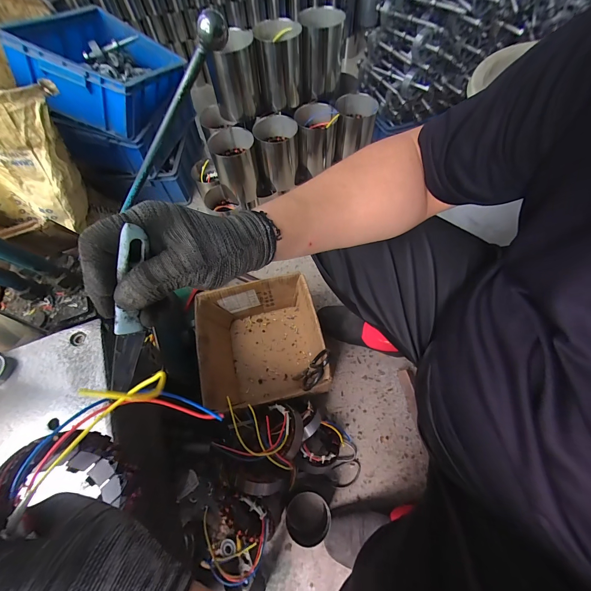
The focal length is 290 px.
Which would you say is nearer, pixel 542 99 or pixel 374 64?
pixel 542 99

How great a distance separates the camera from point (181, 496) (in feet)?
1.92

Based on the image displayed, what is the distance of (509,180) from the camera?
26.7cm

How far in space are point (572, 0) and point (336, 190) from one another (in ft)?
4.25

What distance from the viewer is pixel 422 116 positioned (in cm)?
107.8

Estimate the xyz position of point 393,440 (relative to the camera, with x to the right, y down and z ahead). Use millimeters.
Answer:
(241, 356, 710)

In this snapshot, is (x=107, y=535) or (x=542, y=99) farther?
(x=542, y=99)

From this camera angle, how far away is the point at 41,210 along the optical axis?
0.78 metres

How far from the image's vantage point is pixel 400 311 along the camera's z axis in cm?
43.3

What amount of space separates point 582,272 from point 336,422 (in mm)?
627

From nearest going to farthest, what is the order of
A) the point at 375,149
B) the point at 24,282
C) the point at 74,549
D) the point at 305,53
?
the point at 74,549 → the point at 375,149 → the point at 24,282 → the point at 305,53

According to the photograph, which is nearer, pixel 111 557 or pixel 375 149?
pixel 111 557

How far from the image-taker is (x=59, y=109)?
0.78 meters

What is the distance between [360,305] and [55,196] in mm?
832

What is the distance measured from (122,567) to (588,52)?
454 millimetres

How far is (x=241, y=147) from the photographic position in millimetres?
841

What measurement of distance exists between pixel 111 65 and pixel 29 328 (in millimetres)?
864

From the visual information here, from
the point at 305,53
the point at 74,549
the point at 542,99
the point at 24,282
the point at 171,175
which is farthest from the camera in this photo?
the point at 171,175

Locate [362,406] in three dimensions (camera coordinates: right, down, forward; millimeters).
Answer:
(175, 288, 751)

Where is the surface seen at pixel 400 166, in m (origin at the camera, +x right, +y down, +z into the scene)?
(0.113, -0.140, 0.313)

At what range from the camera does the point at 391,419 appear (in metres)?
0.73

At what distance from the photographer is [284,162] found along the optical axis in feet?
2.77

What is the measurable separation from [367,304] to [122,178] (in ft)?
3.24
